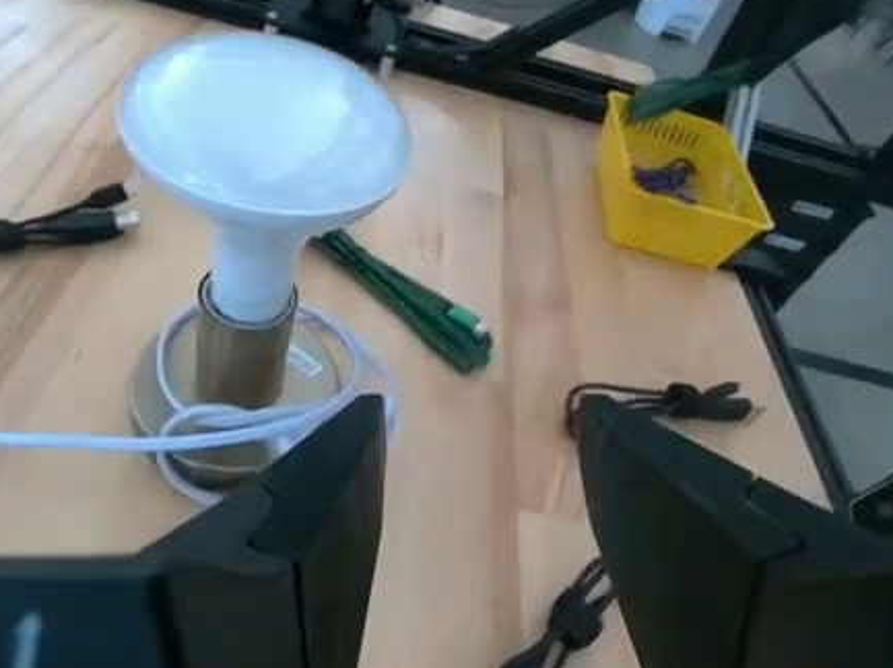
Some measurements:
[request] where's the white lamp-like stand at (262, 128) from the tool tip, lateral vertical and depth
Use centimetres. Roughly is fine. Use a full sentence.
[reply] I can touch the white lamp-like stand at (262, 128) with my fingertips by moving 6 cm to the left, 4 cm up and 12 cm forward.
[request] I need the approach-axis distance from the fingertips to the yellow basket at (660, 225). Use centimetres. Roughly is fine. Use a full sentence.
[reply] Ignoring sideways offset, the yellow basket at (660, 225) is ahead of the fingertips along the tool axis by 39 cm.
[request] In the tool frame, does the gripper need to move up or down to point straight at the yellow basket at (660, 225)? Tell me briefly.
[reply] You'd move down.
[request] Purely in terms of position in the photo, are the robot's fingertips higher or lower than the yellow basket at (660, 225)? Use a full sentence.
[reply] In the photo, the robot's fingertips appear lower than the yellow basket at (660, 225).
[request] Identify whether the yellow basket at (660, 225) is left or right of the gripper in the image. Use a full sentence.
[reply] The side of the gripper that the yellow basket at (660, 225) is on is the right.
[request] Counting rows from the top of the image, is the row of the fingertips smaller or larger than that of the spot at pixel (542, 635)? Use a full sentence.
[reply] The row number is smaller for the fingertips.
